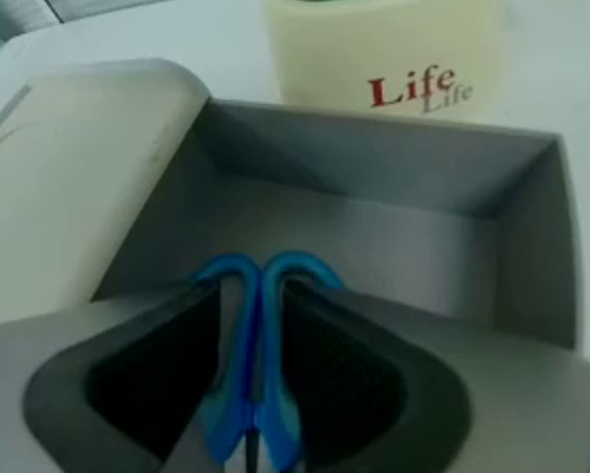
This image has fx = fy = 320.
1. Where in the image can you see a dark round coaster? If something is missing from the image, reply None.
None
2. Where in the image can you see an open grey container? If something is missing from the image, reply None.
(417, 211)
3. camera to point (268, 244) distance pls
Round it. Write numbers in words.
fourteen centimetres
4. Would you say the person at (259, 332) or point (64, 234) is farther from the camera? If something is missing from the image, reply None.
None
